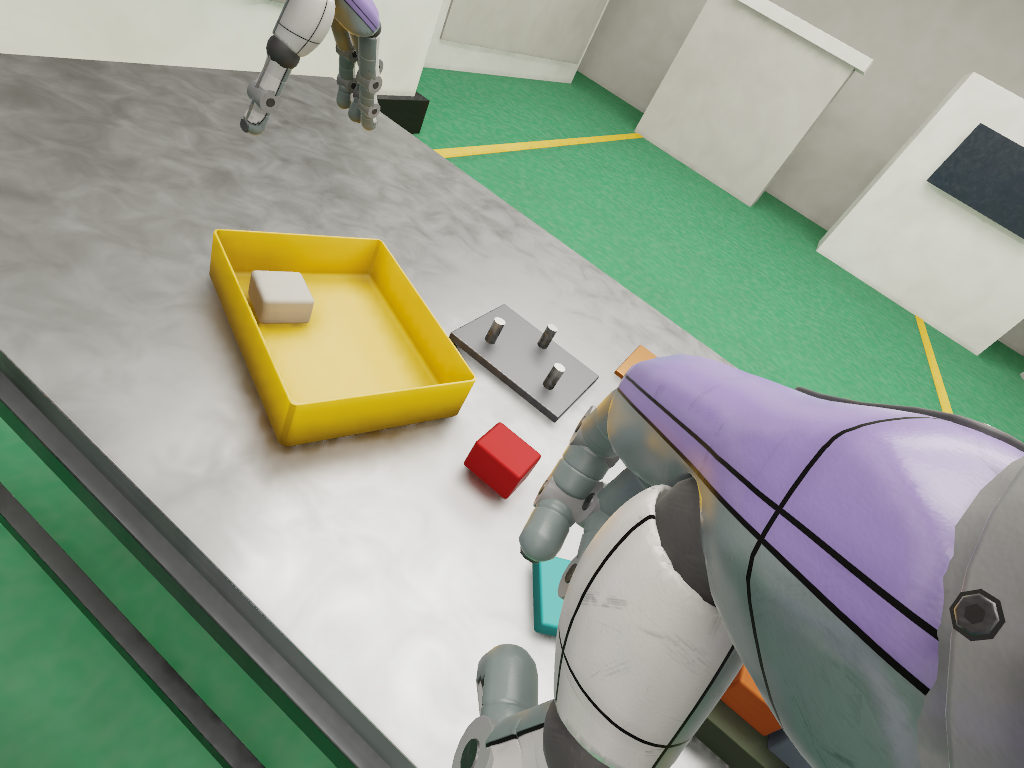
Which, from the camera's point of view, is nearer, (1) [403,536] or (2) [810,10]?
(1) [403,536]

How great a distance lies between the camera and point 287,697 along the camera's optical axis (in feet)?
1.297

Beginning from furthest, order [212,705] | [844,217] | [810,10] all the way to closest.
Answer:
[810,10], [844,217], [212,705]

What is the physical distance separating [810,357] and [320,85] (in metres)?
3.581

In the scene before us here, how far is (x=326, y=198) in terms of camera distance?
2.795ft

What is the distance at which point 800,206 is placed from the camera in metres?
7.651

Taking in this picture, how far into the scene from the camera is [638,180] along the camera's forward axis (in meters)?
5.215

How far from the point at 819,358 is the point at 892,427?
4293mm

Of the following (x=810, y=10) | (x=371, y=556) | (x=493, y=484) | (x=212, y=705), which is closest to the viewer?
(x=371, y=556)

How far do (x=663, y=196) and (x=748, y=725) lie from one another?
5.287 m

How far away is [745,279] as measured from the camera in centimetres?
440.1

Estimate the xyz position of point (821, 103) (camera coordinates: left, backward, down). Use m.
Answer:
(-3.272, -5.824, -2.966)

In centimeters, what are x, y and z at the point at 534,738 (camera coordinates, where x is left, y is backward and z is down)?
(-0.4, -10.8, 6.9)

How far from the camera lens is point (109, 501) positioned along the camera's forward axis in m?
0.437

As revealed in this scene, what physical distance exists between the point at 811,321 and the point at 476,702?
465.4 cm

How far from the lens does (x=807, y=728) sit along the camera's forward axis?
61 mm

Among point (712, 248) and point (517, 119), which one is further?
point (517, 119)

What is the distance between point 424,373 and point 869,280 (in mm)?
6983

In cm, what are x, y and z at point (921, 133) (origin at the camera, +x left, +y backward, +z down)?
(-407.7, -548.5, -249.4)

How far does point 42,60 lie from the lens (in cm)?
79.3

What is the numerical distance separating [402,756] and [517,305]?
0.624 metres

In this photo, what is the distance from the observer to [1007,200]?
17.399ft
